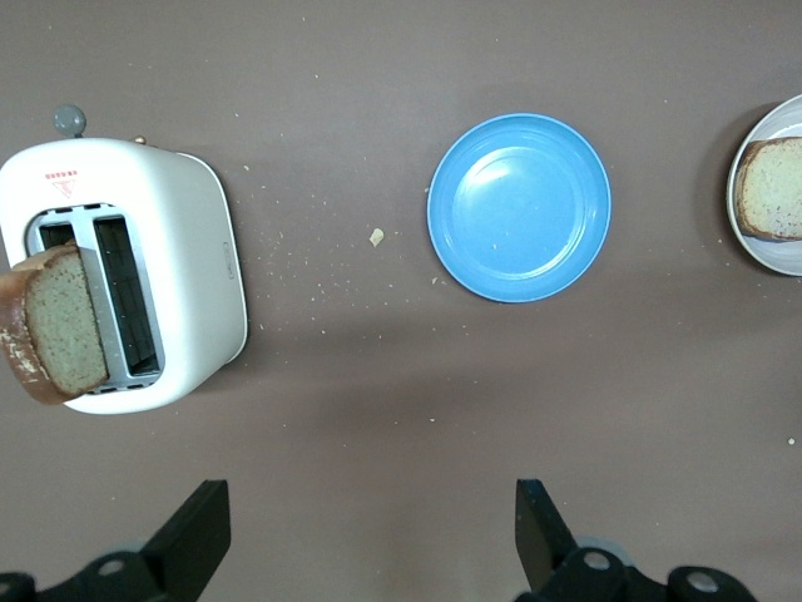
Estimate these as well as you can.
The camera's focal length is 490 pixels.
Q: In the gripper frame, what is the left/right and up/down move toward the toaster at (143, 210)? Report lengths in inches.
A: It's 7.6 inches left and 4.6 inches up in the gripper's frame.
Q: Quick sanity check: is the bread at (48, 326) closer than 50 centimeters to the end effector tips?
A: Yes.
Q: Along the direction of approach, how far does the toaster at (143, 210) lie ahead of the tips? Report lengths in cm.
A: 21.8 centimeters or so.
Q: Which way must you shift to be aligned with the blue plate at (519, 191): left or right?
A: That's right.
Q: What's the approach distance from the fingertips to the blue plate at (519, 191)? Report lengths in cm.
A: Close to 38.0 centimeters.
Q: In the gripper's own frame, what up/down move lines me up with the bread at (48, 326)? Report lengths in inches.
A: The up/down move of the end effector in its own frame that lines it up with the bread at (48, 326) is 1.3 inches up.
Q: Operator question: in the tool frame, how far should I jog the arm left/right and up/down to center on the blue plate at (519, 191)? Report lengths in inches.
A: Shift 5.3 inches right and 6.1 inches up.
